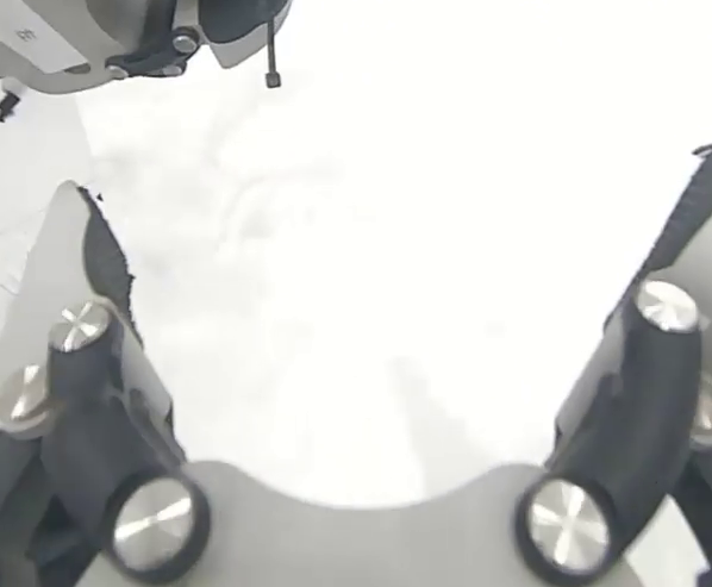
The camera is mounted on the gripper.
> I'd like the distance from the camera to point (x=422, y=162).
Estimated at 33.4 cm.
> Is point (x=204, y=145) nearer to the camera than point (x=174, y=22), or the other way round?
Should be point (x=174, y=22).
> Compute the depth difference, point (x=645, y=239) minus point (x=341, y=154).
I'd say -5.8 cm.
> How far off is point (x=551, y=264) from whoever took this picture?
30.0 cm.
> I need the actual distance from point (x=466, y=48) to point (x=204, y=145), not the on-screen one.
roughly 20.1 cm
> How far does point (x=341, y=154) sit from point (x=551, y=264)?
It comes to 15.0 cm.
